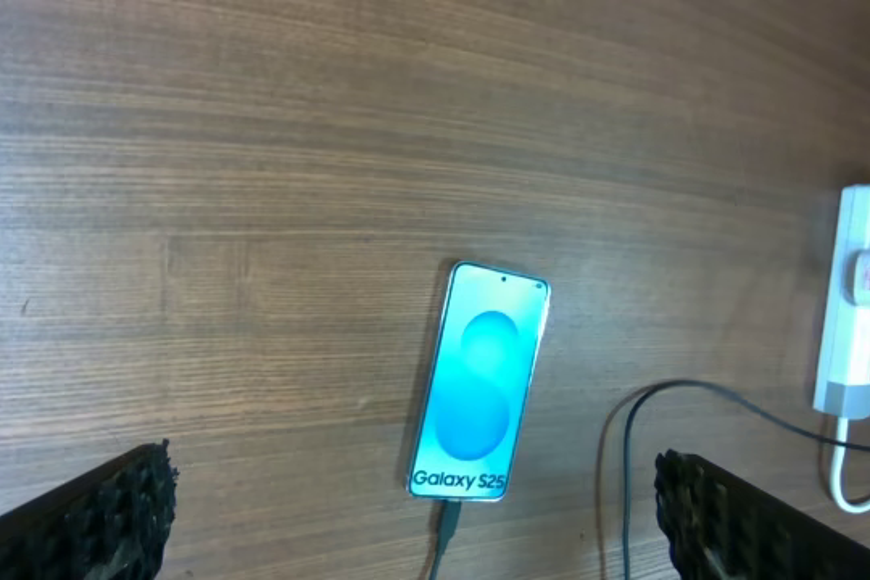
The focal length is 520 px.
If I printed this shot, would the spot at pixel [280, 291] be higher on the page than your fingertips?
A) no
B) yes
B)
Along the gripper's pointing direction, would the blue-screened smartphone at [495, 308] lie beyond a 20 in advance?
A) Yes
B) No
B)
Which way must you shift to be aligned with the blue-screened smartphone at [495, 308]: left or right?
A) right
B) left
A)
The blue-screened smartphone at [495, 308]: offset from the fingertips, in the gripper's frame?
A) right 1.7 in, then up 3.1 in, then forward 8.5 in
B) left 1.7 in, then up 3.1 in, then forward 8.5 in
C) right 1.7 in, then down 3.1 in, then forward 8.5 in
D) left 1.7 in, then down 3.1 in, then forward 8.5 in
C)
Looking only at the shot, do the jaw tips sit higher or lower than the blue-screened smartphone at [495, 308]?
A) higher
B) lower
B)
